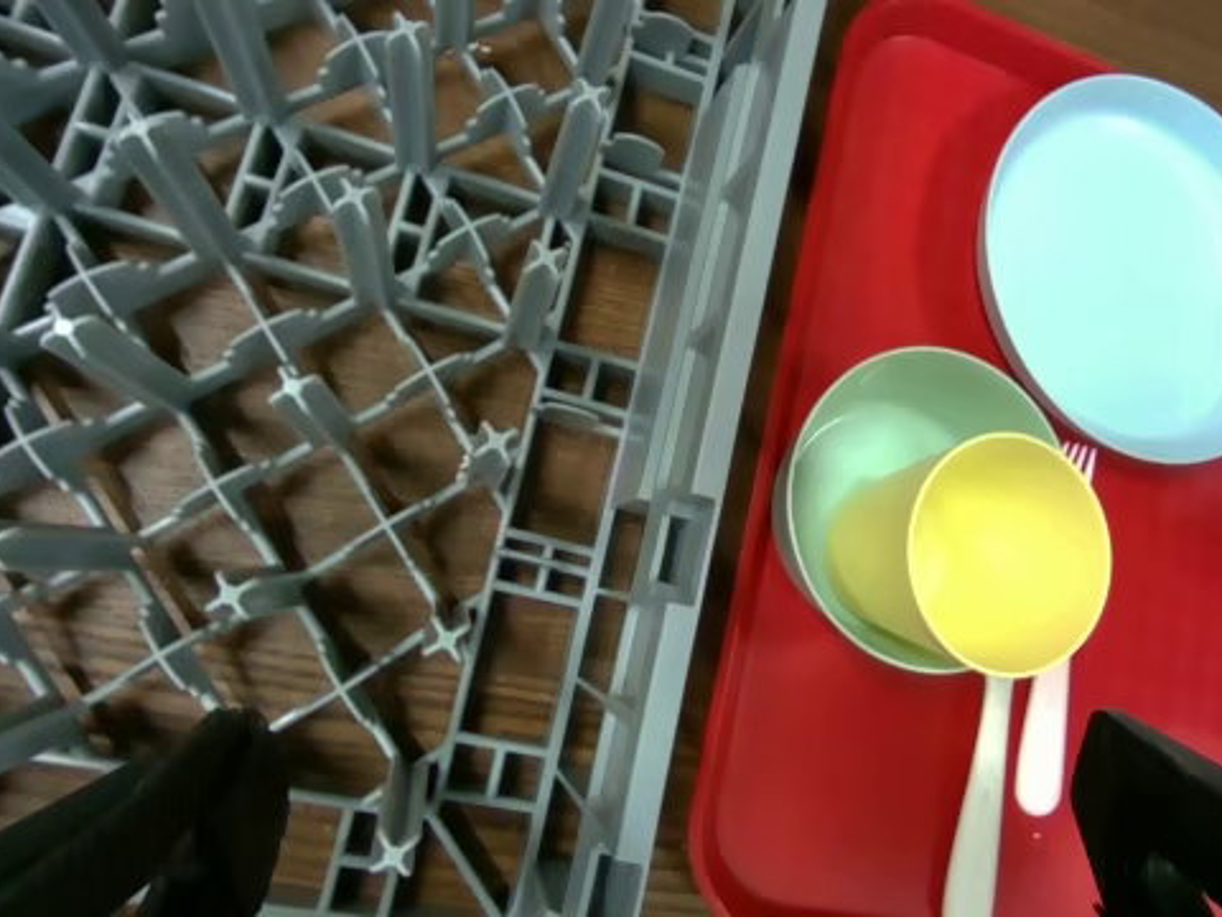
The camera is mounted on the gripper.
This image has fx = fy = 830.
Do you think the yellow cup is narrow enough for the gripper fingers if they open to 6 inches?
yep
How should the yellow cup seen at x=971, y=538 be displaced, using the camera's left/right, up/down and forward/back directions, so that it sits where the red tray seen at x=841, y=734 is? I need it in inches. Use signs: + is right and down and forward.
-1.9, 3.2, 0.5
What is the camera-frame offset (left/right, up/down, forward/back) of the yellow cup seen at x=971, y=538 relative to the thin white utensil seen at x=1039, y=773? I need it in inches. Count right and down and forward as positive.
-1.5, -4.0, -1.0
